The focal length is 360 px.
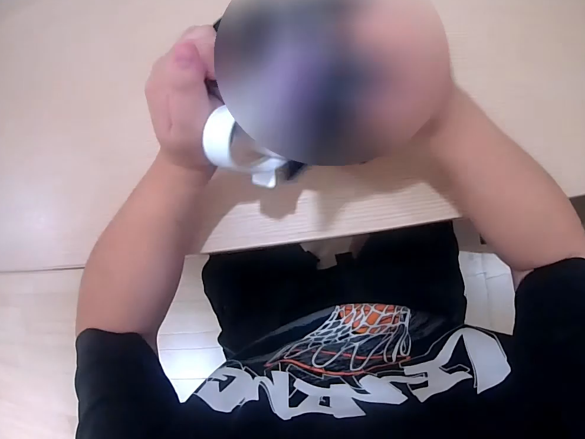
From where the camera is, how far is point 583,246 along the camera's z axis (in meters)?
0.264

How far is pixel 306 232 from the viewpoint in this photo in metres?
0.345

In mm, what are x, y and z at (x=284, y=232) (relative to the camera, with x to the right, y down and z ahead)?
(-8, 12, 346)

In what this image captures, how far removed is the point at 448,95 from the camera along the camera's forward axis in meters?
0.217

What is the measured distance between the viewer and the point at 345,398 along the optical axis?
0.895 feet

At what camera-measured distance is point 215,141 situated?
0.215 metres

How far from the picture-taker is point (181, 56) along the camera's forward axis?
0.610ft

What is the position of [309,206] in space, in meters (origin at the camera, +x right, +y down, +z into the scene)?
(0.016, -0.012, 0.347)

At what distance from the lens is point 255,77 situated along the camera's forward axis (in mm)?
191

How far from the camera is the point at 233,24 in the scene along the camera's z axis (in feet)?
0.607

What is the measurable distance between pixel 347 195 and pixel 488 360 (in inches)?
7.91

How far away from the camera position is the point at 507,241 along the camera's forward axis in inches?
11.18

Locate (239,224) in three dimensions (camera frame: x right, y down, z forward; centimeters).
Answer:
(-5.1, 0.5, 34.6)
